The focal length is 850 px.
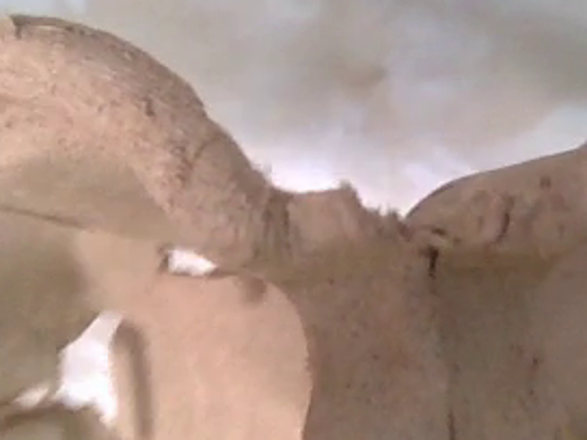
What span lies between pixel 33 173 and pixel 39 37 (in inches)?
0.89

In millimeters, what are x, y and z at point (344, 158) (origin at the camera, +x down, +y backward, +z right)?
(-16, -228, 14)

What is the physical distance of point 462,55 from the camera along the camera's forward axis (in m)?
0.218

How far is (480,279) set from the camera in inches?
2.81

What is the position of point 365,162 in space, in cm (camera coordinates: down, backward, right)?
(-1.5, -22.7, 2.0)

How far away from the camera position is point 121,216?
0.104 m

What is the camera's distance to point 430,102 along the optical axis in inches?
8.70

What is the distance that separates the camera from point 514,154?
0.217m

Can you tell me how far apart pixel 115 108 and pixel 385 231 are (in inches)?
0.95

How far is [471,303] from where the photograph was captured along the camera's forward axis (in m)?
0.071

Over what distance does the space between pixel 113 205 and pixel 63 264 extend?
1.7 cm

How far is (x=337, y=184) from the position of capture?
22.9cm

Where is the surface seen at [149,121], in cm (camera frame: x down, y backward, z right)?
(-0.8, -7.1, -1.1)

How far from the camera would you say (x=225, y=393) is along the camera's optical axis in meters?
0.118

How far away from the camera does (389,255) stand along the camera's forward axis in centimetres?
7.1
